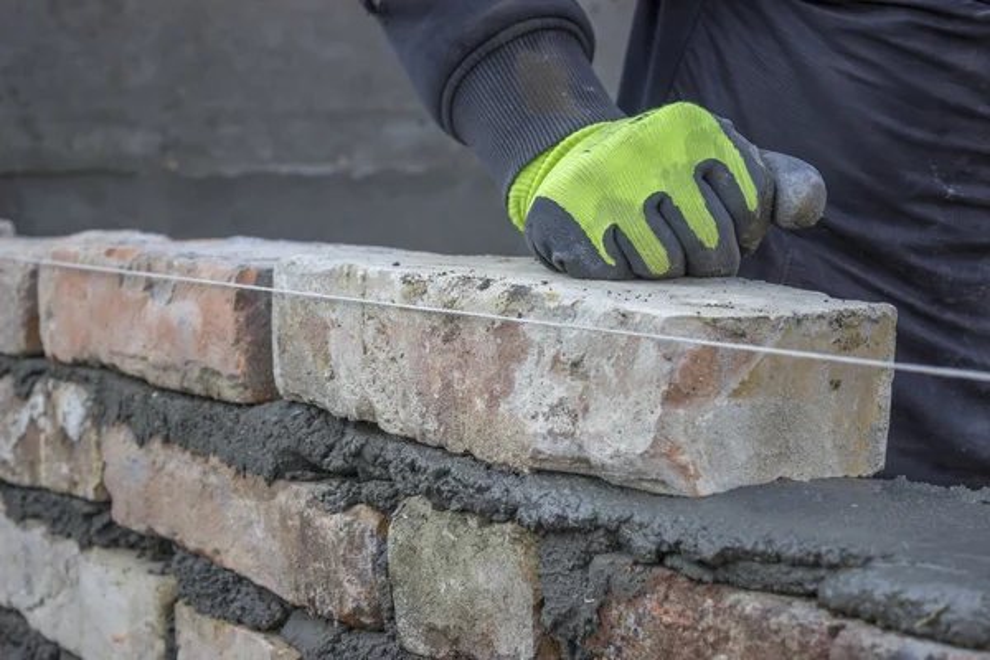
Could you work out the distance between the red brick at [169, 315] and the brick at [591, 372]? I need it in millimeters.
305 mm

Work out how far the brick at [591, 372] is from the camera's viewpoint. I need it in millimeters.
763 mm

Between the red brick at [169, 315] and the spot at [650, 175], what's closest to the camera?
the spot at [650, 175]

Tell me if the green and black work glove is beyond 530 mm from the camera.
yes

